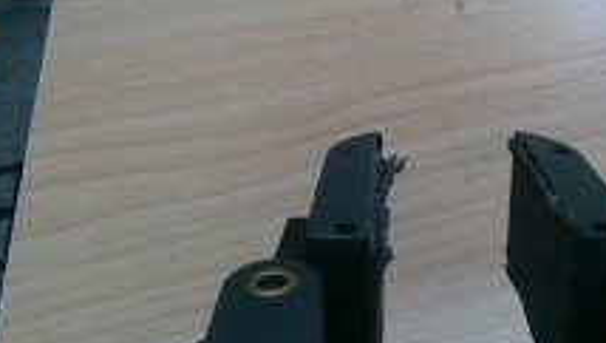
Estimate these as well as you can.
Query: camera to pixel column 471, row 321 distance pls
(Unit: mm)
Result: It's roughly 172 mm from the lens.
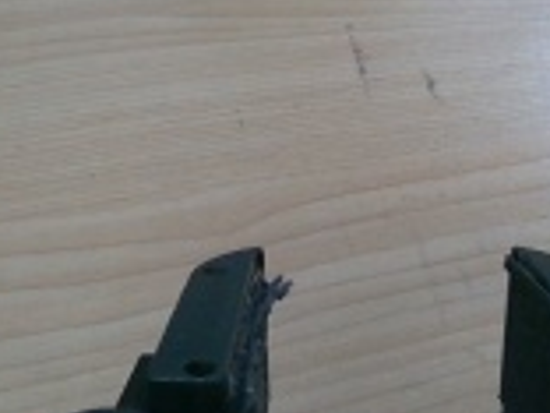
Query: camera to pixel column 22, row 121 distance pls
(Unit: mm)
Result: It's roughly 256 mm from the lens.
